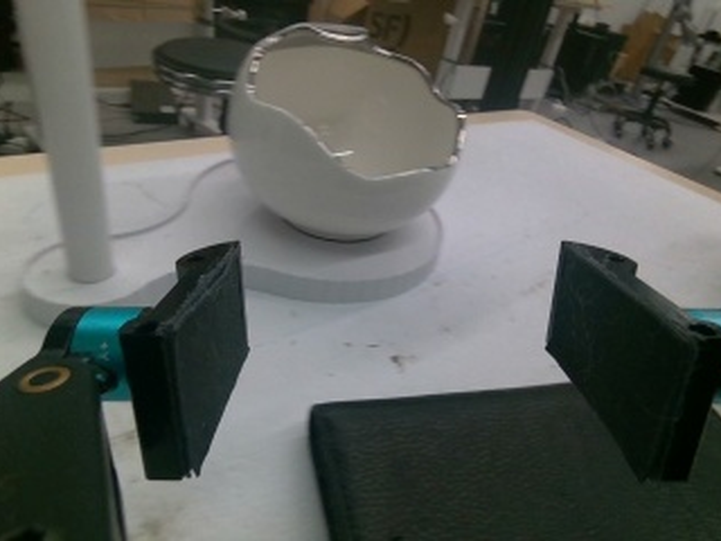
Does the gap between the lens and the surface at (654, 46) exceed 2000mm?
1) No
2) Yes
2) Yes
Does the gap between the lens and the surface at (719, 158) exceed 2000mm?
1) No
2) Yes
2) Yes
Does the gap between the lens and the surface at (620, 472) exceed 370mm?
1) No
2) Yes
1) No
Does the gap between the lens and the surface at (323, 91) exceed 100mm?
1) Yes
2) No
1) Yes
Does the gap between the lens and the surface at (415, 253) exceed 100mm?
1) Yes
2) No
1) Yes
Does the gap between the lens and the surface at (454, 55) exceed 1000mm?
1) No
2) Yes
2) Yes
